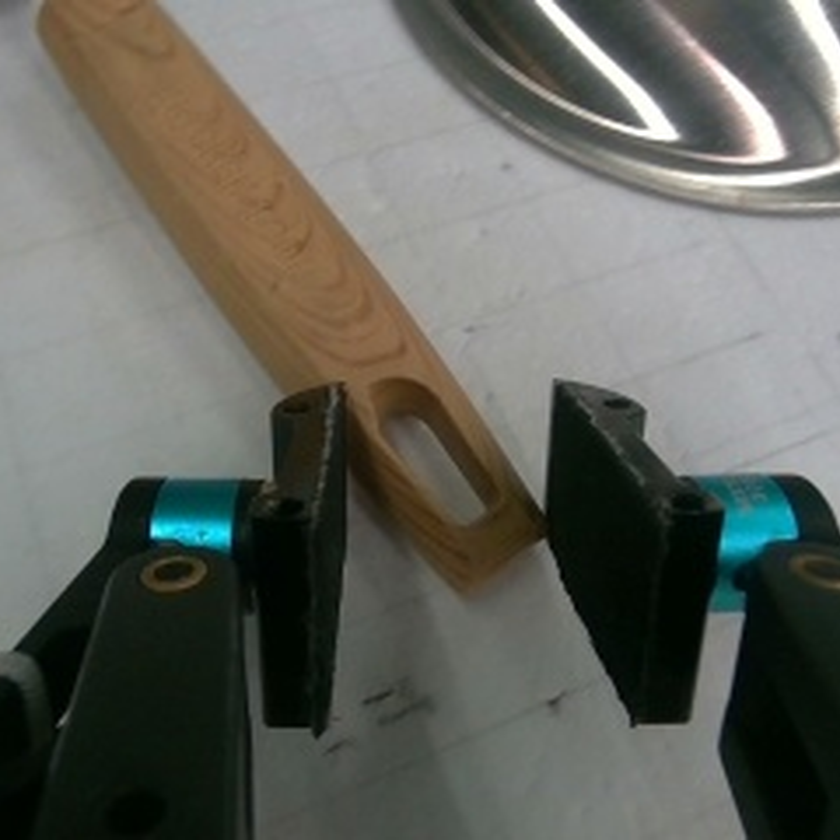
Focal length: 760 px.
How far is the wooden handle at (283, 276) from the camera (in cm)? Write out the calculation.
Real size ≈ 2.1 cm
Endpoints: (231, 317), (342, 231)
Size in pixels = √((342 − 231)² + (317 − 231)²) = 140 px
Depth = focal length × real size / size in pixels = 760 × 2.1 / 140 = 11.4 cm
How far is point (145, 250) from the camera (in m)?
0.131
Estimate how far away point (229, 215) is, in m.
0.114
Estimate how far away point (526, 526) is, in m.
0.099
